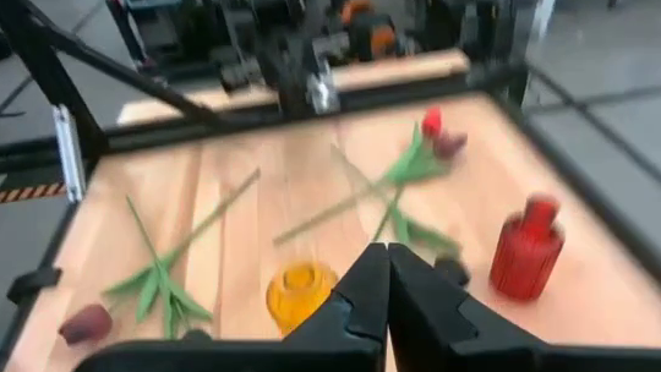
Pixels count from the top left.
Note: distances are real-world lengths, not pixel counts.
Tell me the distance between the point at <312, 137> and the point at <635, 114>. Roughly 7.0 ft.
Quick sanity check: the point at <635, 114> more than 3 ft out from the camera? (Y/N) Y.
how far away is the point at <577, 297> from the camera in this shot Roughly 1.4 ft.
ok so the point at <366, 56> and the point at <34, 111>, which one is further away from the camera in this shot The point at <34, 111>.
For this photo, is the point at <468, 32> or the point at <312, 137> closer to the camera? The point at <312, 137>.
